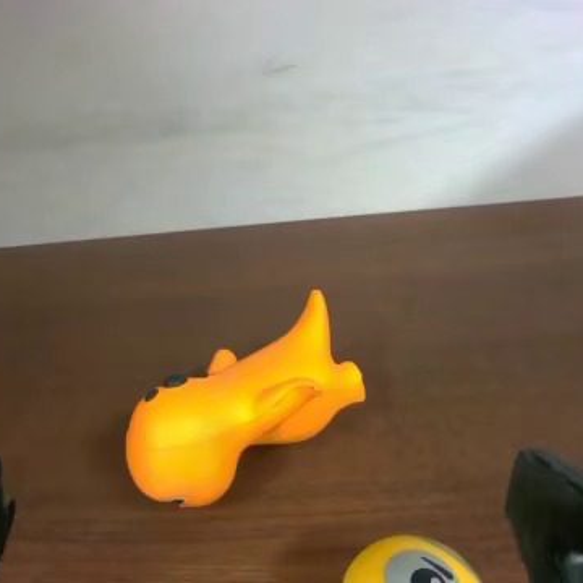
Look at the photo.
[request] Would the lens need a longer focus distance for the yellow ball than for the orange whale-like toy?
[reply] No.
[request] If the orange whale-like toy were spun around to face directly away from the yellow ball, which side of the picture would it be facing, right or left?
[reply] Left.
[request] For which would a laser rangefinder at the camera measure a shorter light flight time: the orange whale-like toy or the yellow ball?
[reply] The yellow ball.
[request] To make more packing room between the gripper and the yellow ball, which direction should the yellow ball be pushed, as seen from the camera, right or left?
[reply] Right.
